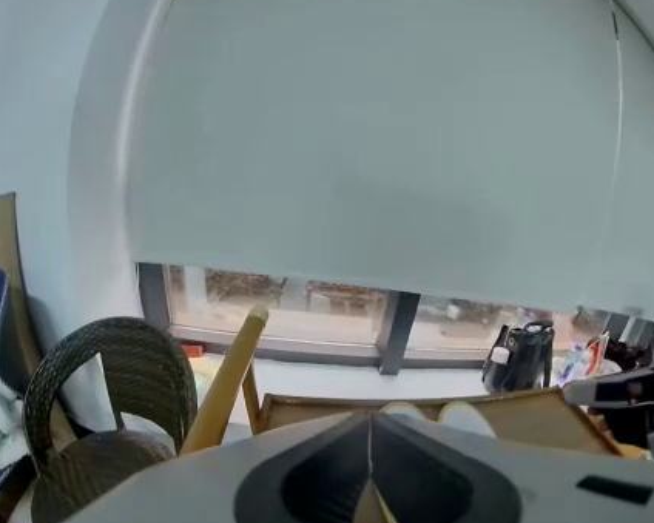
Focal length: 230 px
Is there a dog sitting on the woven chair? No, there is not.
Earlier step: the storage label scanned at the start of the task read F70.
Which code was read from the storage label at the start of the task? The storage label read F70.
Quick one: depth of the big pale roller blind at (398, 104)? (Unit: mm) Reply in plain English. Somewhere near 541 millimetres.
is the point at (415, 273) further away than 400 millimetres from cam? yes
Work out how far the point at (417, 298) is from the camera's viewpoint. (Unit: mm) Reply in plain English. Somewhere near 713 millimetres.
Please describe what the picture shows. The picture shows a room with a large pale blind partly lowered over a window, a dark woven chair on the left, a wooden tray-like surface, and assorted items to the right, with part of the gripper at the bottom edge.
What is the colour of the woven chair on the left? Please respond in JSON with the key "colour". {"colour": "dark brown"}
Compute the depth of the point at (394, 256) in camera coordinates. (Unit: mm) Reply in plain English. I'd estimate 631 millimetres.
